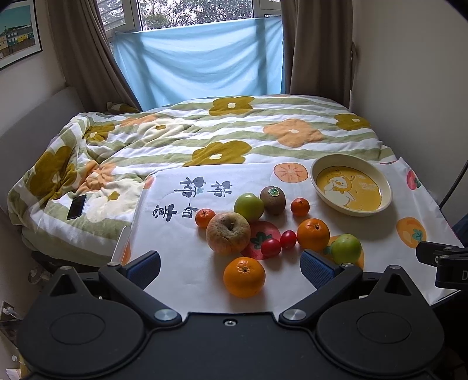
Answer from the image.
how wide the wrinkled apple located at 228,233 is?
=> Around 6.9 cm across.
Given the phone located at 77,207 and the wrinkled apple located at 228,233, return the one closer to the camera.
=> Closer: the wrinkled apple
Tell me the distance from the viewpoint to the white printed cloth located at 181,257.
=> Looks like 36.5 cm.
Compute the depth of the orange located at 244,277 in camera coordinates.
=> It's 28.5 cm away.
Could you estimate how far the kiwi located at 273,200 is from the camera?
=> I'd estimate 39.8 cm.
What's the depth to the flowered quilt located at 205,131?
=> The flowered quilt located at 205,131 sits about 107.4 cm away.
